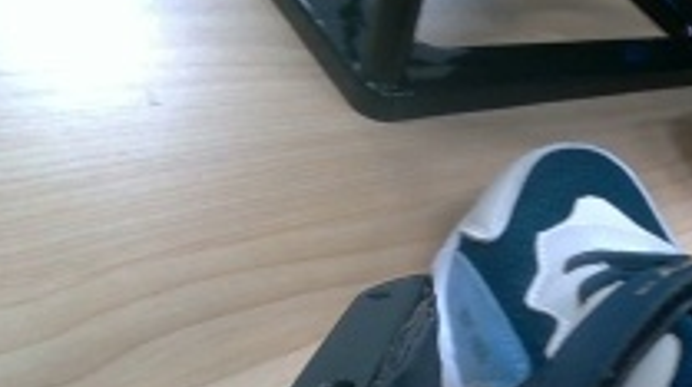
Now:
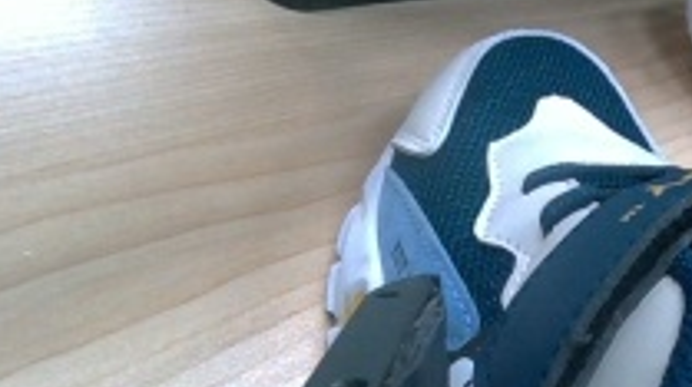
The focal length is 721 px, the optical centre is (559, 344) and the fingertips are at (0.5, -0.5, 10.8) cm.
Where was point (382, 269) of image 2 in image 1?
[450, 329]
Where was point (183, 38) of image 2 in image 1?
[292, 143]
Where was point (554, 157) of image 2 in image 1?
[589, 245]
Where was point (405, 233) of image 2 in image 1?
[471, 301]
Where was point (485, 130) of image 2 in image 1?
[535, 222]
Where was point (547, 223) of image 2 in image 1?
[583, 295]
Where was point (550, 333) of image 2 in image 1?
[583, 372]
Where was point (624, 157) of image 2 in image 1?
[644, 245]
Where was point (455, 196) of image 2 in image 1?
[511, 274]
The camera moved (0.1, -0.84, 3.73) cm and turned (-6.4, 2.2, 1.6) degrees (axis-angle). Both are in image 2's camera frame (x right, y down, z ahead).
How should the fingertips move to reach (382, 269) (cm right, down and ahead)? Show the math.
Match in image 1: (450, 329)
Lens distortion: small
Corrected for the turn = (450, 329) rotated by (6.4, -2.2, -1.6) degrees = (419, 251)
Parallax in x = 419 − 382 = 37 px
Pixels from centre = 419 − 559 = -140 px
Depth = (focal length × move right − pixels from centre × move ahead) ÷ parallax = (721 × 0.1 − (-140) × 3.73) ÷ 37 = (72.1 − (-522.2)) ÷ 37 = 594.3 ÷ 37 = 16.1 cm
Right of the camera = (x − centre x) × depth ÷ focal length = (382 − 559) × 16.1 ÷ 721 = -4.0 cm
Down from the camera = (y − centre y) × depth ÷ focal length = (269 − 344) × 16.1 ÷ 721 = -1.7 cm
From the fingertips = (right, down, depth) − fingertips = (-4.0, -1.7, 16.1) − (0.5, -0.5, 10.8) = (-4.5, -1.2, 5.3) cm
Between the fingers? no
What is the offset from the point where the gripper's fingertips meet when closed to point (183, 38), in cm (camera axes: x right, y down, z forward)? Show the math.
Match in image 1: (292, 143)
Lens distortion: small
Corrected for the turn = (292, 143) rotated by (6.4, -2.2, -1.6) degrees = (242, 58)
Parallax in x = 242 − 183 = 59 px
Pixels from centre = 242 − 559 = -317 px
Depth = (focal length × move right − pixels from centre × move ahead) ÷ parallax = (721 × 0.1 − (-317) × 3.73) ÷ 59 = (72.1 − (-1182.41)) ÷ 59 = 1254.51 ÷ 59 = 21.3 cm
Right of the camera ≈ -11.3 cm
Down from the camera ≈ -9.1 cm
From the fingertips = (right, down, depth) − fingertips = (-11.3, -9.1, 21.3) − (0.5, -0.5, 10.8) = (-11.8, -8.6, 10.5) cm
Between the fingers? no
